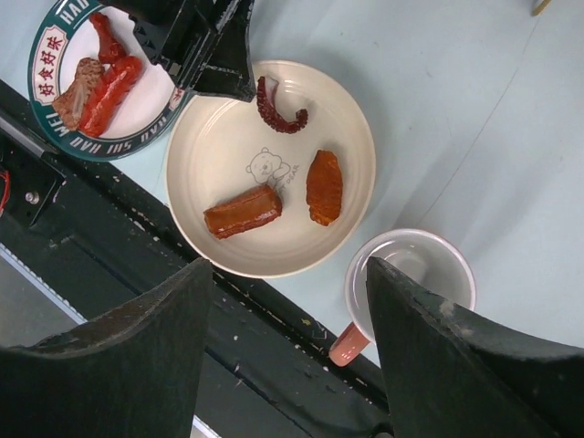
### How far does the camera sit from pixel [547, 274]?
32.3 cm

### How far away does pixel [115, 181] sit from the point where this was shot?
42.6 cm

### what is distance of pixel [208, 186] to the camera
39.3 cm

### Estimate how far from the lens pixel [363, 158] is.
35.0 cm

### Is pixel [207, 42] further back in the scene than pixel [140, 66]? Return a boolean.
False

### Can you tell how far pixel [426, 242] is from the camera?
25.8 cm

